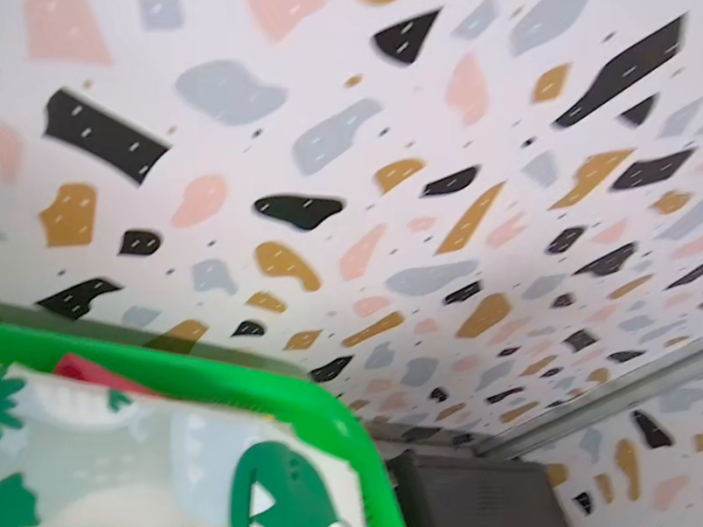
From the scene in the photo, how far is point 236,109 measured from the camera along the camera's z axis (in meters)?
0.25

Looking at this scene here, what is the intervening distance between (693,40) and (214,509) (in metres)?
0.30

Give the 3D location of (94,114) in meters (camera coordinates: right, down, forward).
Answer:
(-0.098, -0.052, 0.220)

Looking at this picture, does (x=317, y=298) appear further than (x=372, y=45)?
Yes

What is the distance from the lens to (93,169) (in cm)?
24.0

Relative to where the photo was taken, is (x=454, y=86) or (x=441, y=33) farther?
(x=454, y=86)

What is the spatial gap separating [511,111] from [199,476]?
0.718 feet

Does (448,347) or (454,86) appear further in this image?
(448,347)

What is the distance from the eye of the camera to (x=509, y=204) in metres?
0.38

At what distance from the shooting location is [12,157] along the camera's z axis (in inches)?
8.62

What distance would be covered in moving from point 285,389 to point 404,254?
112 mm

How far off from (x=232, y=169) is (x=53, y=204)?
8.0 centimetres

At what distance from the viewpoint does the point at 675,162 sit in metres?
0.41

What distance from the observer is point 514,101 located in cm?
31.1

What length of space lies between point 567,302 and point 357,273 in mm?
221

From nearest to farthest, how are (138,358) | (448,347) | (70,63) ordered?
(70,63), (138,358), (448,347)

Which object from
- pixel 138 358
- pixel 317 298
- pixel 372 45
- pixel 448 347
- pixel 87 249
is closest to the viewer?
pixel 372 45

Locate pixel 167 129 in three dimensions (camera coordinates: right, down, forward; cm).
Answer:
(-7.6, -5.0, 24.1)

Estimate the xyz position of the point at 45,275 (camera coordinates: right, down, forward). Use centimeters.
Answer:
(-15.5, 0.5, 27.8)

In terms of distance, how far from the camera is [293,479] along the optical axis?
0.913 ft

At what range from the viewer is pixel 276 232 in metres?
0.32

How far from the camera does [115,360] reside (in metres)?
0.29

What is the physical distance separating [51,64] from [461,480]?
46.8cm
